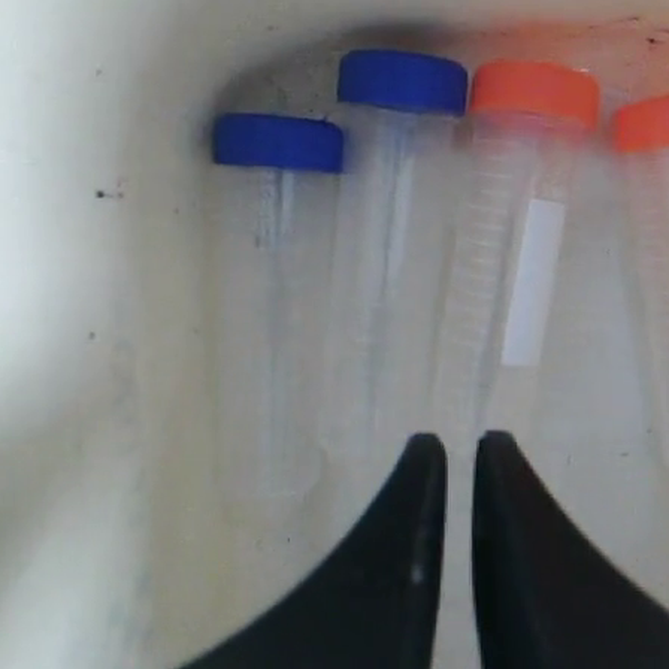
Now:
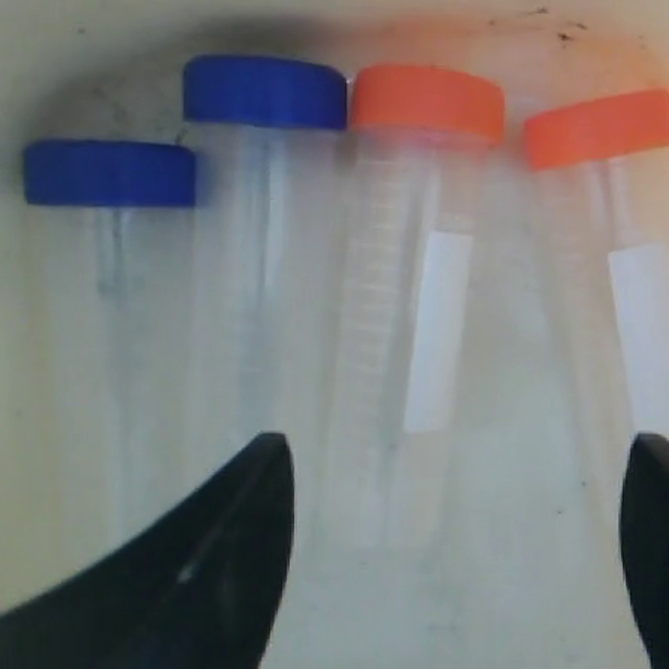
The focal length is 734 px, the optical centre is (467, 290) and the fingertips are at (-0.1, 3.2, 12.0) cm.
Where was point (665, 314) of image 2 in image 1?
out of view
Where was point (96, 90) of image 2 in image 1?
[267, 76]
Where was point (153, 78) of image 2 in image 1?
[308, 68]
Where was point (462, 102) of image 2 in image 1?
[564, 91]
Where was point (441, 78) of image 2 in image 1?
[546, 73]
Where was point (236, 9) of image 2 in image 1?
[385, 13]
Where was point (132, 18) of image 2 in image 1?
[306, 18]
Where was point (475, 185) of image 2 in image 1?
[570, 163]
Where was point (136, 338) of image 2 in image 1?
[287, 281]
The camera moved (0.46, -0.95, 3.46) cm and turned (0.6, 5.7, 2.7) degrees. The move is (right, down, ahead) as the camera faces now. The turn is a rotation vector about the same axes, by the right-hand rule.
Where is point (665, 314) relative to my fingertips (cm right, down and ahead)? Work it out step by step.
Match in image 1: out of view, so can't triangulate
Depth by eye ≈ 18.8 cm
Right of the camera = (x - centre x) * depth / focal length = (665 - 467) * 18.8 / 734 = 5.1 cm
Down from the camera = (y - centre y) * depth / focal length = (314 - 290) * 18.8 / 734 = 0.6 cm
Offset = (right, down, depth) - fingertips = (5.1, 0.6, 18.8) - (-0.1, 3.2, 12.0) = (5.2, -2.6, 6.8) cm
If I closed now, would that point be between the fingertips? no
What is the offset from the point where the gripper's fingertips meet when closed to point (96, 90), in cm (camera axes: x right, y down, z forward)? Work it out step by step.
Match in image 1: (267, 76)
Lens distortion: small
Corrected for the turn = (267, 76) rotated by (-0.6, -5.7, -2.7) degrees = (177, 89)
Disparity in x = 177 - 96 = 81 px
Pixels from centre = 177 - 467 = -290 px
Depth = (focal length * move right - pixels from centre * move ahead) / disparity = (734 * 0.46 - (-290) * 3.46) / 81 = (337.64 - (-1003.4)) / 81 = 1341.04 / 81 = 16.6 cm
Right of the camera ≈ -8.2 cm
Down from the camera ≈ -4.4 cm
Offset = (right, down, depth) - fingertips = (-8.2, -4.4, 16.6) - (-0.1, 3.2, 12.0) = (-8.1, -7.6, 4.6) cm
If I closed now, would that point be between the fingertips? no
